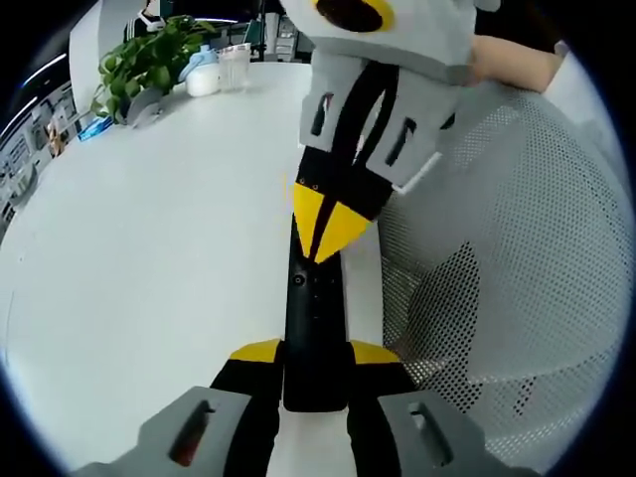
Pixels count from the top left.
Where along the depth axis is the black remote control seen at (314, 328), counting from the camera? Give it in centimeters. Estimated at 11.7 cm.
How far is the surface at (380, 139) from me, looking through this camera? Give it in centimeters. It's 8.1 cm away.
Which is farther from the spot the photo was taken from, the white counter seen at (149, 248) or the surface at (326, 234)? It would be the white counter seen at (149, 248).
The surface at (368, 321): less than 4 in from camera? nope
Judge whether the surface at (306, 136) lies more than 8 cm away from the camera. yep
